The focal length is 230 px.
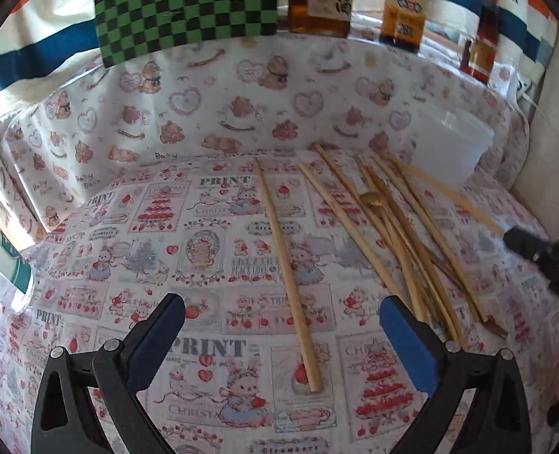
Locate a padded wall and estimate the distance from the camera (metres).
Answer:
(225, 102), 0.215 metres

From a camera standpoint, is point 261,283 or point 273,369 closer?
point 273,369

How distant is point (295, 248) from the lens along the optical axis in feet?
0.590

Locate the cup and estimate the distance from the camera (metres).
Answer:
(450, 147), 0.188 metres

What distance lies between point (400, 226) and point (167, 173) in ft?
0.855

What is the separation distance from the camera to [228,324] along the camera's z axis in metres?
0.138

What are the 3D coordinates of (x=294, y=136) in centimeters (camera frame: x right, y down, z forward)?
(1.8, -10.8, 26.0)

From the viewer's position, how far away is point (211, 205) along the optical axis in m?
0.210

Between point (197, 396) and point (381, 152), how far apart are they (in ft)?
1.103

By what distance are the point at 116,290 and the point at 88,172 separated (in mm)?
198

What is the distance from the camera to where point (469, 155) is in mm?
180

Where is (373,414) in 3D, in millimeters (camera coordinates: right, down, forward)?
(57, 113, 96)

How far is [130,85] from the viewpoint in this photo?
0.573ft

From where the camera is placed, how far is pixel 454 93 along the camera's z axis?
21.3 centimetres

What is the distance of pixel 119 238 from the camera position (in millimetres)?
181

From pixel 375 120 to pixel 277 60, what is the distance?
145 millimetres

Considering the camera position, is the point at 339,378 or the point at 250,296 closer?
the point at 339,378

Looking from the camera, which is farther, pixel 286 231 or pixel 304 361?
pixel 286 231

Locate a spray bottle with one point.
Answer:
[8, 263]

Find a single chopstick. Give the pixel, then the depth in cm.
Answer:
[287,271], 16.1 cm

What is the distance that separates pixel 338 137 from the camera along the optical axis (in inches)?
10.57
